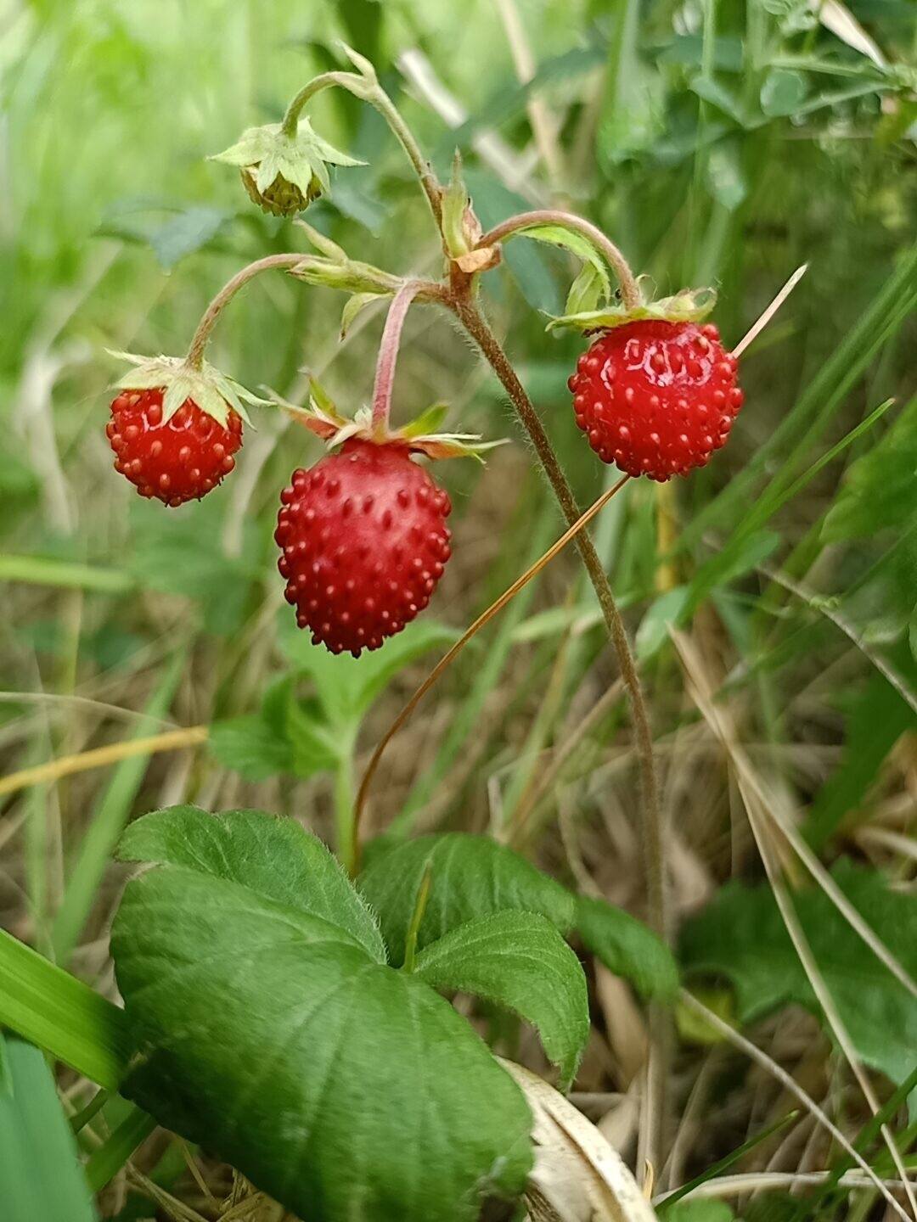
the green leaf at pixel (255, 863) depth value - 11.7 cm
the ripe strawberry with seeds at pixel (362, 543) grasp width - 1.2 cm
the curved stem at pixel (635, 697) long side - 7.3 cm
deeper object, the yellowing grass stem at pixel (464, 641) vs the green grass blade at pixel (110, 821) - the green grass blade
